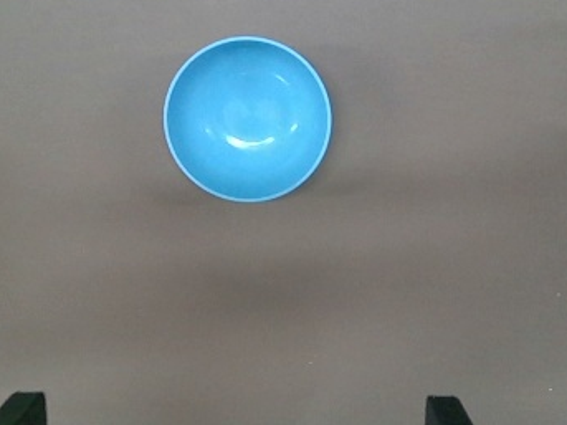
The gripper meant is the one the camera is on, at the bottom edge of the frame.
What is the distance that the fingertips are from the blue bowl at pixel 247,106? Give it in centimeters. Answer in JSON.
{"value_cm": 40.0}

